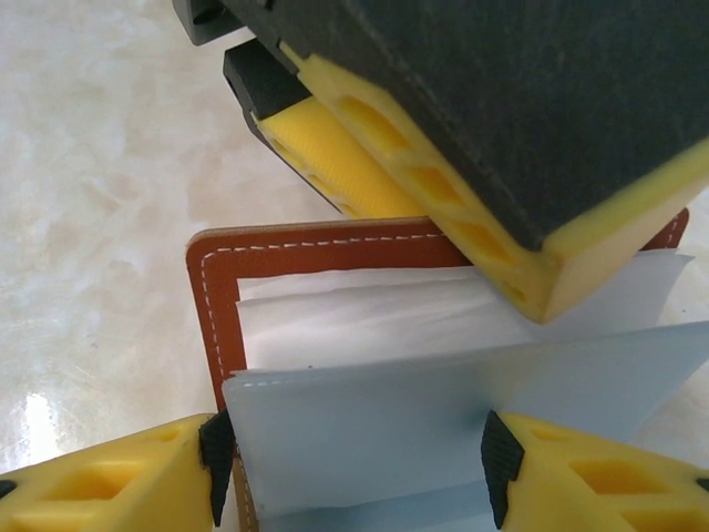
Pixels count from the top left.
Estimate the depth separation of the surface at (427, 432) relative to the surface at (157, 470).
Approximately 26mm

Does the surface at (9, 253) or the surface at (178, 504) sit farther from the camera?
The surface at (9, 253)

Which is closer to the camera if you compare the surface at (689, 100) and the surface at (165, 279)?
The surface at (689, 100)

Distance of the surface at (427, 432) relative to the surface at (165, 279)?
Approximately 96mm

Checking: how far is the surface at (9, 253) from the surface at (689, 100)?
Approximately 175mm

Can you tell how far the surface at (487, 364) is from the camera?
Approximately 85mm

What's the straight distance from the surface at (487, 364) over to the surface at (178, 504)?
Approximately 60mm

